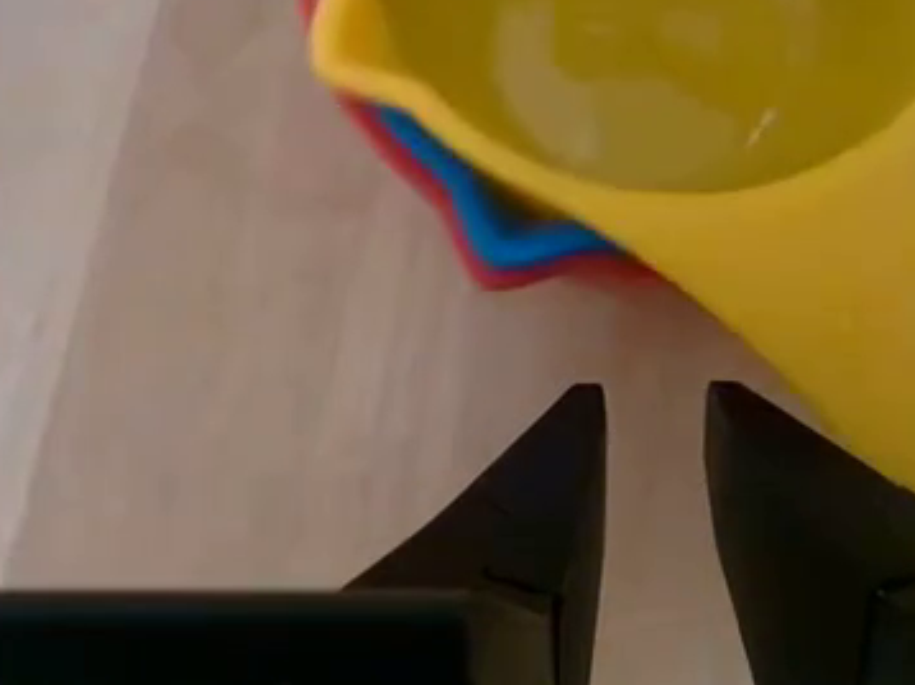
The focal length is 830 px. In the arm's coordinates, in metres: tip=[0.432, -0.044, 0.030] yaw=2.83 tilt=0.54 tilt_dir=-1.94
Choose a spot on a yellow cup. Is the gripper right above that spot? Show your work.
Yellow cup: pixel (686, 14)
Going straight down, the gripper lands at: (636, 437)
Error right in the image ~ 0.003 m
Error up in the image ~ 0.055 m
Image right, in the arm's axes = (cos(yaw), sin(yaw)) = (cos(2.83), sin(2.83)) = (-0.952, 0.307)
Image up, in the arm's axes = (-sin(yaw), cos(yaw)) = (-0.307, -0.952)
Move = error right * image right + error up * image up = 0.003 * (-0.952, 0.307) + 0.055 * (-0.307, -0.952) = (-0.020, -0.051) m
New position = tip + move = (0.432, -0.044) + (-0.020, -0.051) = (0.412, -0.095) m
Length of the move = sqrt((-0.020)**2 + (-0.051)**2) = 0.055 m
Lined up (within 0.02 m)? 0.055 >= 0.02, so no
